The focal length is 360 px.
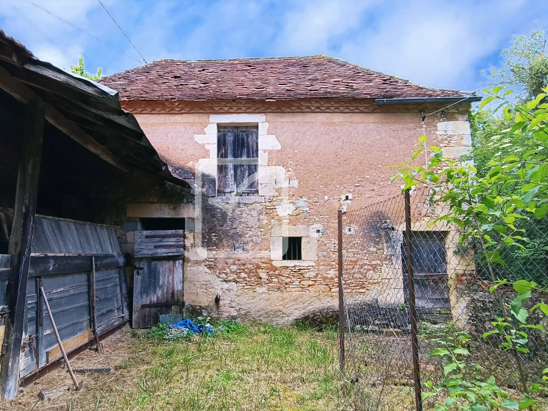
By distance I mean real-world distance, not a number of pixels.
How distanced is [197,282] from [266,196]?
6.72 feet

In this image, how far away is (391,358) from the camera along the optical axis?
3.78 metres

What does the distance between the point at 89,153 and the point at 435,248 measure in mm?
6315

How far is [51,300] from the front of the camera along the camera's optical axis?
3.94 m

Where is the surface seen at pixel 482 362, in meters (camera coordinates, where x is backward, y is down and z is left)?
(-3.66, 1.52, -2.00)

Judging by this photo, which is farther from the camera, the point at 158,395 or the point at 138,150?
the point at 138,150

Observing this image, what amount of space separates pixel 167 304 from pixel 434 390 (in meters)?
4.77

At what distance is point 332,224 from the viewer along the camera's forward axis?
6.67 m

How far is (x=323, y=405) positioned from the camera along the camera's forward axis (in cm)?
331

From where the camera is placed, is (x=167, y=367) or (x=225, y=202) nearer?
(x=167, y=367)

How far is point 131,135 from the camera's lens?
3982 millimetres

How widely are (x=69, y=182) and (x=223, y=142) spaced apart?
2.90 meters

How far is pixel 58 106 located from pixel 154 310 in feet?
12.5

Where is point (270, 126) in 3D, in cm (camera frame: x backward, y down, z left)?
(-688, -152, 7)

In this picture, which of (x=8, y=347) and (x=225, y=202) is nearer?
(x=8, y=347)

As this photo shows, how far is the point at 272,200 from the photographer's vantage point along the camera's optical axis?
6.72 meters

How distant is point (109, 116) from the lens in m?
3.45

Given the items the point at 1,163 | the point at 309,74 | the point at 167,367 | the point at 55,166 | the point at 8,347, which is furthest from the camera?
the point at 309,74

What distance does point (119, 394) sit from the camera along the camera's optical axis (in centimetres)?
342

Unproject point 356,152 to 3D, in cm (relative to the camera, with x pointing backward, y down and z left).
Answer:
(-686, -100, -152)

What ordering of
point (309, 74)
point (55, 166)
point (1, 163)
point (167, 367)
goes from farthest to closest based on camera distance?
point (309, 74), point (55, 166), point (1, 163), point (167, 367)

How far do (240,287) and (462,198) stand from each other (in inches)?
193

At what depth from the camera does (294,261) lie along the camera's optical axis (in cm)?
660
